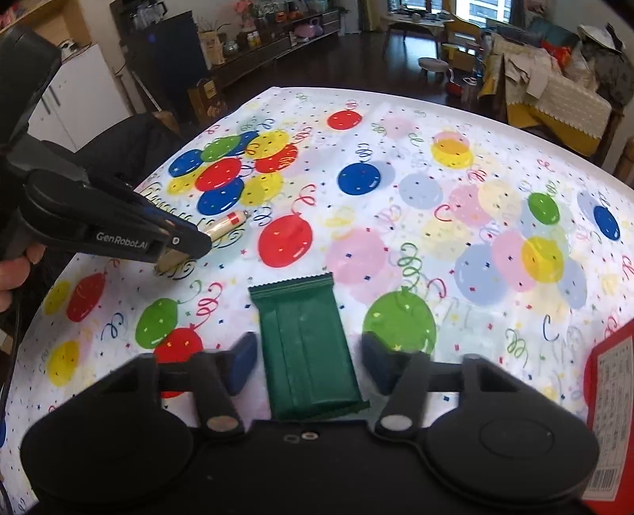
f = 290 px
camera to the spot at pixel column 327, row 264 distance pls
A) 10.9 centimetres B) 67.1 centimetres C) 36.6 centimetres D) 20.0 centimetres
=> D
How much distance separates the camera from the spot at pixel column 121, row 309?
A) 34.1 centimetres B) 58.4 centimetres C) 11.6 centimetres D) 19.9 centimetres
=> D
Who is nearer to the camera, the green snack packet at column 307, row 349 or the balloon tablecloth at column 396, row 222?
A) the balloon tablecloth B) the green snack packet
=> B
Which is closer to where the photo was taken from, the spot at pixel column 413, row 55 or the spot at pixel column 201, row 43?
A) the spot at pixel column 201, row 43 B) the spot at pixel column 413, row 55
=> A
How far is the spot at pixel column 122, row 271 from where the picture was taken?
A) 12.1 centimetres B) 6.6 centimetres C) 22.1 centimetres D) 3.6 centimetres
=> C
